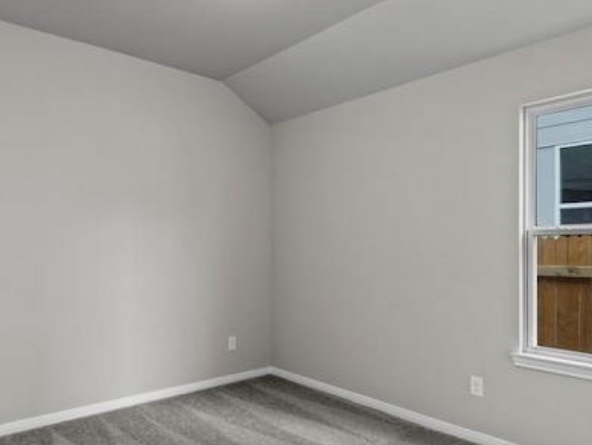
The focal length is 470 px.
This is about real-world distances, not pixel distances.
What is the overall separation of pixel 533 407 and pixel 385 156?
189 centimetres

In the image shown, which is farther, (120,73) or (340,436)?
(120,73)

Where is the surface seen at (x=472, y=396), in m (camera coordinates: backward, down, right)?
(-2.98, 1.10, 1.11)

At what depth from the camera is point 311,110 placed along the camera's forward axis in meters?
4.10

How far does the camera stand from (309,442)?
2882 mm

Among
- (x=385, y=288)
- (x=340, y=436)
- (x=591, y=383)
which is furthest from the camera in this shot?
(x=385, y=288)

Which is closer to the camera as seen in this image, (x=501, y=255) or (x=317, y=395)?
(x=501, y=255)

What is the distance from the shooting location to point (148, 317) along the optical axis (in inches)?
142

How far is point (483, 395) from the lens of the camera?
2934mm

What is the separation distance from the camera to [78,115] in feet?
11.0

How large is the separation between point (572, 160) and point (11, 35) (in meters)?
3.52

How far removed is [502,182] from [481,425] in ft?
4.91

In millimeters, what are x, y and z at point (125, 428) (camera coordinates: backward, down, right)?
(-2996, 1378, -1139)

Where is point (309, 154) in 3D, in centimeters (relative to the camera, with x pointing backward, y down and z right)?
(-415, -57, 11)

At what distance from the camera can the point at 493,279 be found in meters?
2.94

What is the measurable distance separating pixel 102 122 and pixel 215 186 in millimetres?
1058

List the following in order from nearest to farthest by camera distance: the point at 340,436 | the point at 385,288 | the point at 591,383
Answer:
1. the point at 591,383
2. the point at 340,436
3. the point at 385,288

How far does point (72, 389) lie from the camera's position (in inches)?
125

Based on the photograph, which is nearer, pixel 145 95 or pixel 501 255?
pixel 501 255

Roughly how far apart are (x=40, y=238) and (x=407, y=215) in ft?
8.32

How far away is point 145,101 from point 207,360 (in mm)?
2185

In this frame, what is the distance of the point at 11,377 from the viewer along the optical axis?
2.91 meters

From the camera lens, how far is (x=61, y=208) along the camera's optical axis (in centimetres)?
323
